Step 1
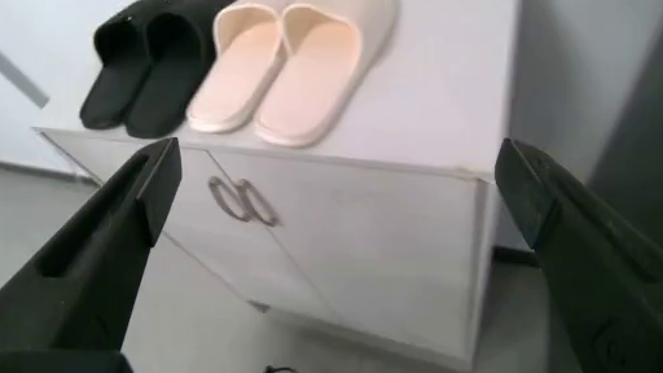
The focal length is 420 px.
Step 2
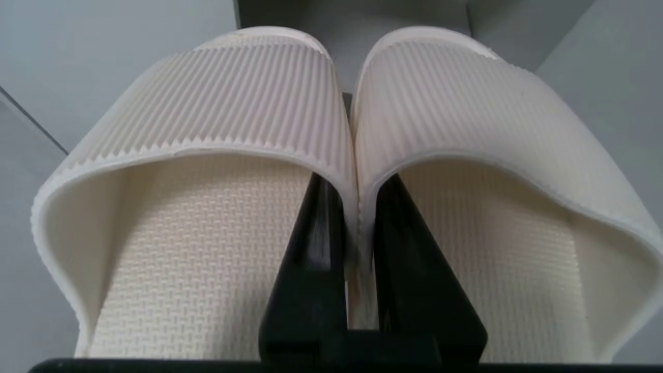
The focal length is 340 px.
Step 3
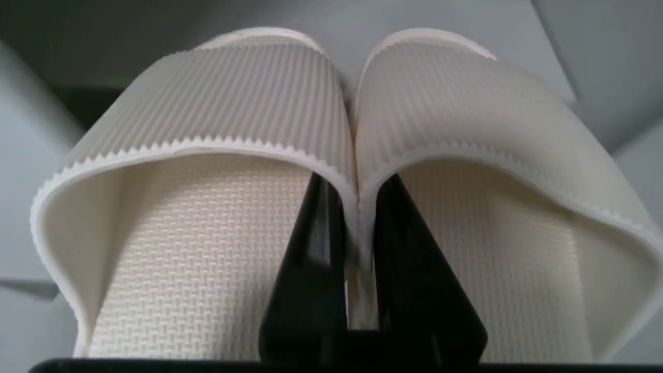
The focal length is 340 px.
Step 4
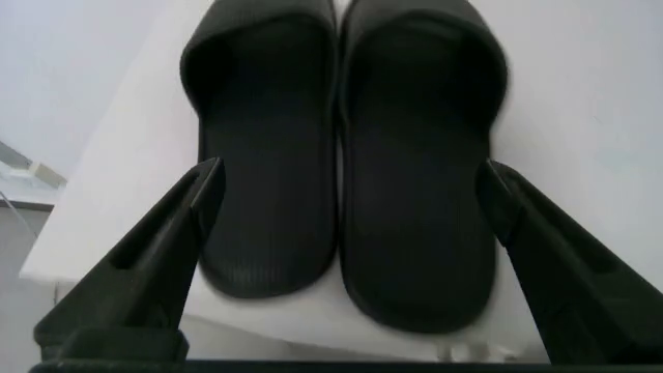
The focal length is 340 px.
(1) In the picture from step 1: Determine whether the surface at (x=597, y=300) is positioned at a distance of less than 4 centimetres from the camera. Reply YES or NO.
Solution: NO.
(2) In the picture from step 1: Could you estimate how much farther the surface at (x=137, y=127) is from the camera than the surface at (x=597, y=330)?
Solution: The depth of the surface at (x=137, y=127) exceeds that of the surface at (x=597, y=330) by 33.6 centimetres.
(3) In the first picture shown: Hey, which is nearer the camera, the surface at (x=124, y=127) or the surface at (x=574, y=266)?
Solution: Weighing the surface at (x=124, y=127) against the surface at (x=574, y=266) for camera distance, the nearer is the surface at (x=574, y=266).
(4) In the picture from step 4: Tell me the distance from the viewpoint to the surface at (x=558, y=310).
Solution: The camera is separated from the surface at (x=558, y=310) by 8.3 centimetres.
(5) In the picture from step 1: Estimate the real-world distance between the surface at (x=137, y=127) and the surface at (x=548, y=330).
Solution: Taking depth into account, the surface at (x=137, y=127) and the surface at (x=548, y=330) are 91.1 centimetres apart.
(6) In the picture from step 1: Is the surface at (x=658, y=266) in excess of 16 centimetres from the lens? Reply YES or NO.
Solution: NO.
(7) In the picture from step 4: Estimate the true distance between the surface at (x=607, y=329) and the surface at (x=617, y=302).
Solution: A straight line from the surface at (x=607, y=329) to the surface at (x=617, y=302) would be 0.6 centimetres long.
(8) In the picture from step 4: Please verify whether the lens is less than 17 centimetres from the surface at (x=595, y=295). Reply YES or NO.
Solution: YES.
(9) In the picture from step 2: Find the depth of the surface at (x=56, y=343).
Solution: The depth at the surface at (x=56, y=343) is 51.9 centimetres.
